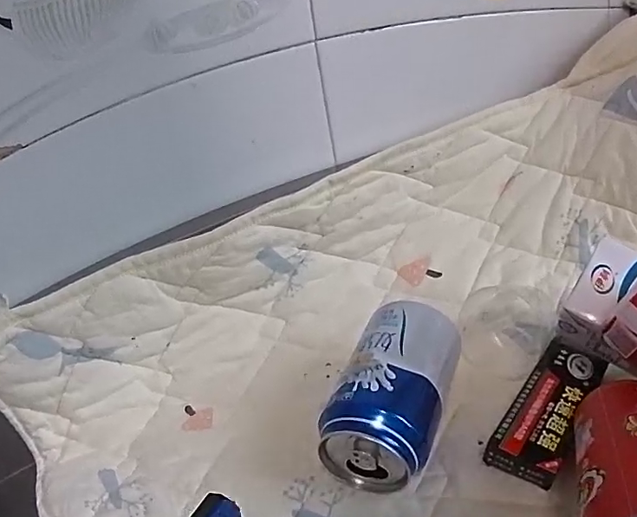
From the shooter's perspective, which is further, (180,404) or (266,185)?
(266,185)

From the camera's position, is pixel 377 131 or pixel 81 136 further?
pixel 377 131

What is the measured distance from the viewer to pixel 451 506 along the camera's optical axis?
0.267 m

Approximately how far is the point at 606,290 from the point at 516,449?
4.75 inches

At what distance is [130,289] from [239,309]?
0.088m

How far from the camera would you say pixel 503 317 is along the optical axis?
0.394 metres

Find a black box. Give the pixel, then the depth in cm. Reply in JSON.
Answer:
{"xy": [545, 423], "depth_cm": 27.8}

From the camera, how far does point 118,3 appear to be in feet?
1.072

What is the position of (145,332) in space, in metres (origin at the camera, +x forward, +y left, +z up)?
(0.388, 0.133, -0.051)

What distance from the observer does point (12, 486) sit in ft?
1.228

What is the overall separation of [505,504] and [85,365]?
0.312 m

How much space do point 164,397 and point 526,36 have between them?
1.467 feet

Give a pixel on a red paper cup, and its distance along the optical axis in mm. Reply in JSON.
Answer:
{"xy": [632, 500], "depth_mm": 169}

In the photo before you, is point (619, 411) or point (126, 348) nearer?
point (619, 411)

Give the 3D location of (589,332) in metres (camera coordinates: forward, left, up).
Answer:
(0.310, -0.173, -0.045)

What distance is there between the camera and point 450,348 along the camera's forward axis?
12.71 inches

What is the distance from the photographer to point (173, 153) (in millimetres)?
388

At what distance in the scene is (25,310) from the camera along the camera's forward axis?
346 mm

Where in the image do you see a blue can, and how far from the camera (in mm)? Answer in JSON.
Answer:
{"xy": [389, 395], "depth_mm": 277}

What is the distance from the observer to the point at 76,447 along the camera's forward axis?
378 mm
